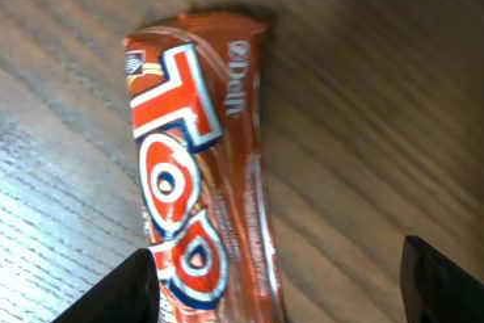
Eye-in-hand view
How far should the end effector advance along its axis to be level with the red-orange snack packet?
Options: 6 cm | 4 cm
6 cm
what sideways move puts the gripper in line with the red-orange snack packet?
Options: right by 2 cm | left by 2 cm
left by 2 cm
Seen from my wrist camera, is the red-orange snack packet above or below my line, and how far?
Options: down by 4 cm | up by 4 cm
up by 4 cm
